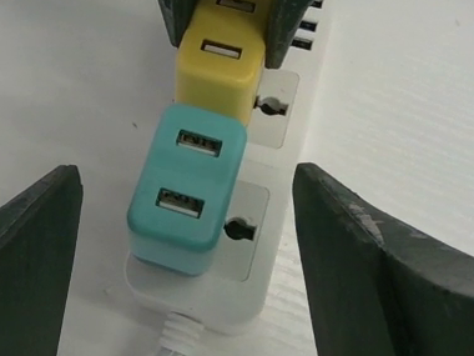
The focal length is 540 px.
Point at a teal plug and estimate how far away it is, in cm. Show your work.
Location: (180, 205)
Edges: (161, 265), (210, 111)
Size in the image = sqrt((210 - 161)^2 + (265 - 111)^2) = 162 px
True size: about 4.5 cm
Distance from the camera = focal length * true size / size in the image = 540 * 4.5 / 162 = 15.0 cm
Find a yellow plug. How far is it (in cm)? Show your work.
Location: (223, 46)
Edges: (183, 38), (263, 56)
Size in the image = sqrt((263 - 183)^2 + (56 - 38)^2) = 82 px
True size: about 2.5 cm
Distance from the camera = focal length * true size / size in the image = 540 * 2.5 / 82 = 16.5 cm
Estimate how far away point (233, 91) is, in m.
0.163
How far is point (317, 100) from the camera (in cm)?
24.2
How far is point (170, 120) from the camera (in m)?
0.153
